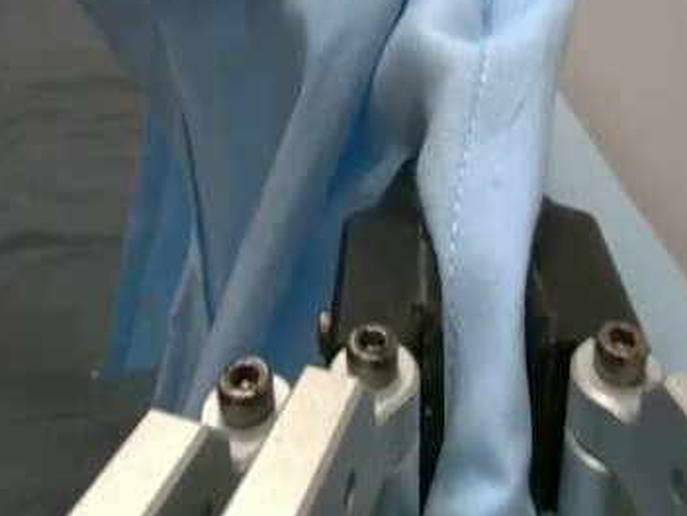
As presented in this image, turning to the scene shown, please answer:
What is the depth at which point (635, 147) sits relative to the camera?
716 mm

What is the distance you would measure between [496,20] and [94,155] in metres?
0.918

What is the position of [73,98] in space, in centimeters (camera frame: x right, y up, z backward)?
(-42.3, 18.9, -102.7)

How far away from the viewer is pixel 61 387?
72.5cm

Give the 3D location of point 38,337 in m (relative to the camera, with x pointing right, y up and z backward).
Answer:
(-0.343, -0.066, -0.752)

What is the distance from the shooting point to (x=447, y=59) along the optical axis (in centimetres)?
12.4

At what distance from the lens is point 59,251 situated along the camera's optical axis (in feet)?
2.730

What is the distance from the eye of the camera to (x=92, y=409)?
721 mm

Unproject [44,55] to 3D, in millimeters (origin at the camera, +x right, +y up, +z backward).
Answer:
(-491, 251, -1075)

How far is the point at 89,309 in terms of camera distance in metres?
0.787

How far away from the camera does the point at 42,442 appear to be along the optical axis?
26.71 inches

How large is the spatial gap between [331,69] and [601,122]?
70.2 centimetres

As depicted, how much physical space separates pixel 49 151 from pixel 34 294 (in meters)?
0.226

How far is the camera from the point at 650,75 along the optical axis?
69.2 cm

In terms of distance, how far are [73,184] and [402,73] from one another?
2.854 ft

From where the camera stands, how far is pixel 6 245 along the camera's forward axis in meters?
0.824
